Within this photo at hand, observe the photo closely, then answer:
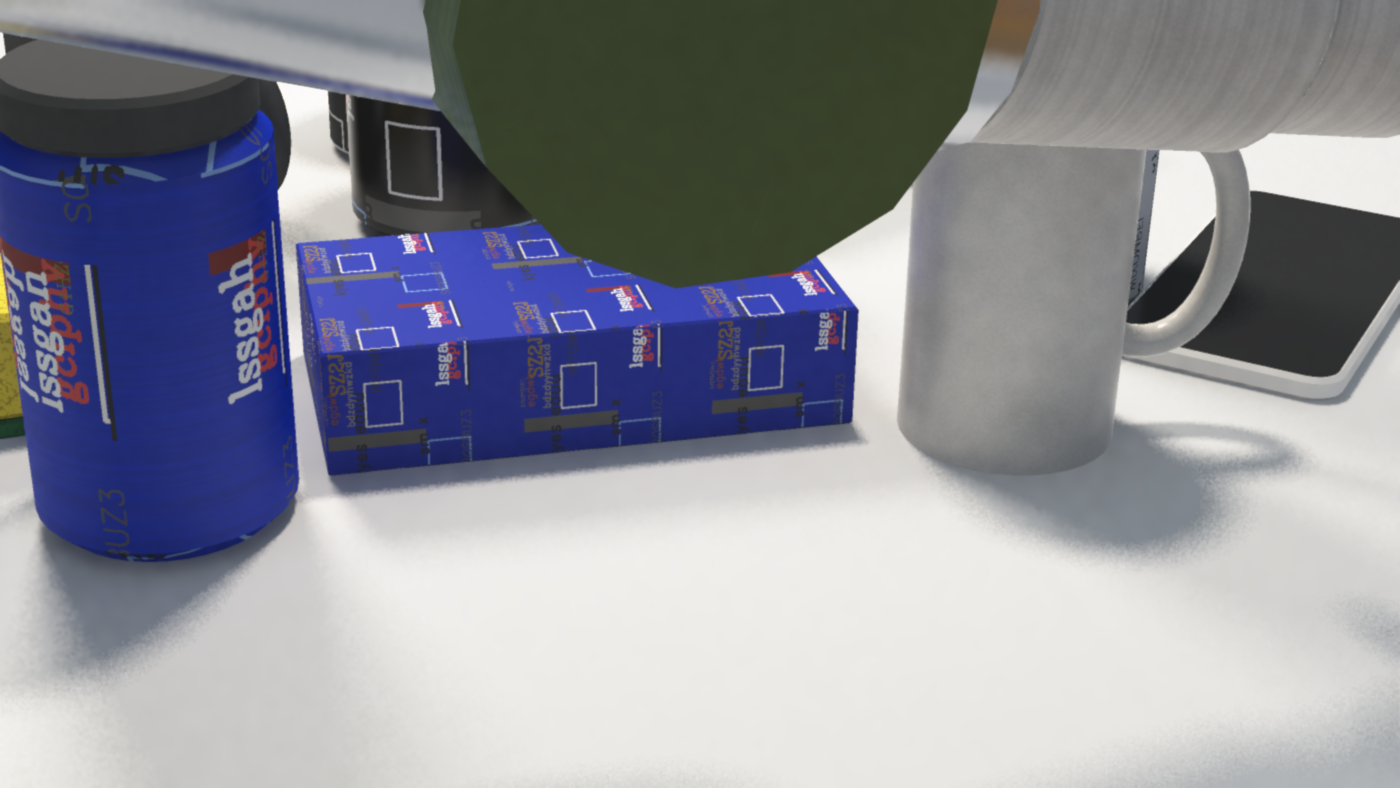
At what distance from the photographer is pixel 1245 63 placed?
0.44 meters

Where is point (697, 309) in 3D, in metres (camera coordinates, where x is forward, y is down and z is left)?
(0.624, -0.025, 0.001)

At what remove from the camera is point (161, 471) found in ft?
1.79

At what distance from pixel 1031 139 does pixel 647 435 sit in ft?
0.70

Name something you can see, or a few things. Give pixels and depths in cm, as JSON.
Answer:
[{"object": "phone", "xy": [1286, 298], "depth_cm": 71.8}, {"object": "box", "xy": [554, 350], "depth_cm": 60.9}]

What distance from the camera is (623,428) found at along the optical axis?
62.6 centimetres

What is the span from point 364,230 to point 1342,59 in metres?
0.42

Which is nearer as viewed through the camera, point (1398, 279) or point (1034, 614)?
point (1034, 614)

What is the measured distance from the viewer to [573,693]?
51.3 cm

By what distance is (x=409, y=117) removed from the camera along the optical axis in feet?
2.41

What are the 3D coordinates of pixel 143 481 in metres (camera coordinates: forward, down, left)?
(0.547, 0.023, 0.145)

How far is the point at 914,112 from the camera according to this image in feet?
1.27

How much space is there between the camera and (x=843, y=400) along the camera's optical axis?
2.102 ft

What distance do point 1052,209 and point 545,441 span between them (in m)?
0.16

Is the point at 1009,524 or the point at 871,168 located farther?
the point at 1009,524

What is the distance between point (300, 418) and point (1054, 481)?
0.23 m

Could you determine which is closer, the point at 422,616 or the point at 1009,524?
the point at 422,616

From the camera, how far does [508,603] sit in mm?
549
